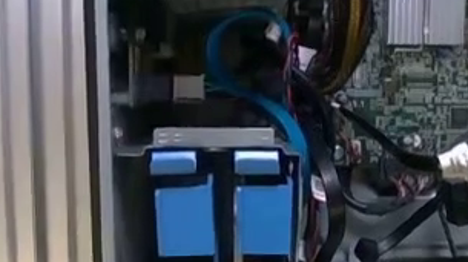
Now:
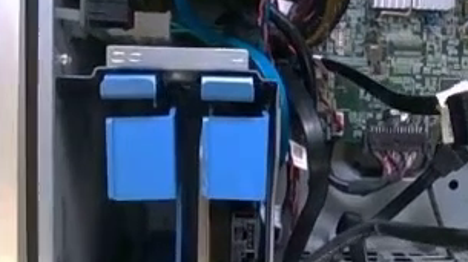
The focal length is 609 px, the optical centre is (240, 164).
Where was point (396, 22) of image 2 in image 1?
[409, 56]
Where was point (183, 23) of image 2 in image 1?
[215, 80]
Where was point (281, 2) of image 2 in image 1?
[302, 53]
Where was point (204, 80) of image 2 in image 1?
[237, 155]
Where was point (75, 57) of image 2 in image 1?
[125, 128]
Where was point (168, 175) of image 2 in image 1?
[207, 234]
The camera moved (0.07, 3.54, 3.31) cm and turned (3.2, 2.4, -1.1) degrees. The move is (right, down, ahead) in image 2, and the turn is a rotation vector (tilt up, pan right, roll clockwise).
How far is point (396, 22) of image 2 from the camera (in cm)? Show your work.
Match in image 1: (409, 56)
Lens distortion: small
Without the rotation = (409, 56) rotated by (-3.2, -2.4, 1.1) degrees = (382, 95)
Shift in y = 95 − 22 = 73 px
Pixels from centre = 95 − 164 = -69 px
Depth = (focal length × move down − pixels from centre × move ahead) / shift = (609 × 3.54 − (-69) × 3.31) / 73 = (2155.86 − (-228.39)) / 73 = 2384.25 / 73 = 32.7 cm
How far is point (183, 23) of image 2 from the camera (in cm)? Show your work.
Match in image 1: (215, 80)
Lens distortion: small
Without the rotation = (215, 80) rotated by (-3.2, -2.4, 1.1) degrees = (191, 114)
Shift in y = 114 − 23 = 91 px
Pixels from centre = 114 − 164 = -50 px
Depth = (focal length × move down − pixels from centre × move ahead) / shift = (609 × 3.54 − (-50) × 3.31) / 91 = (2155.86 − (-165.5)) / 91 = 2321.36 / 91 = 25.5 cm
